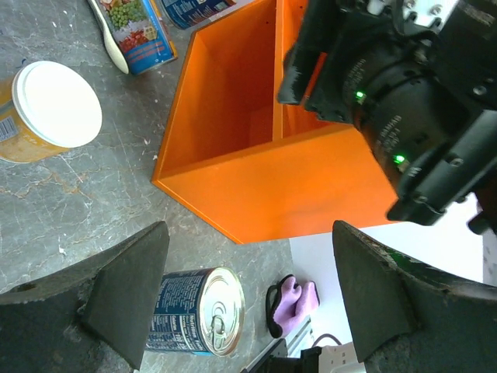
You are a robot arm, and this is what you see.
### With 12 o'clock as straight ahead, which is closer to the direction of the white-lidded can near column 50, row 110 for a viewer at the camera looking where it looks: 9 o'clock or 3 o'clock?
9 o'clock

### After spinning the image half a turn, is the white-lidded can near column 50, row 110 on the right-hand side?
yes

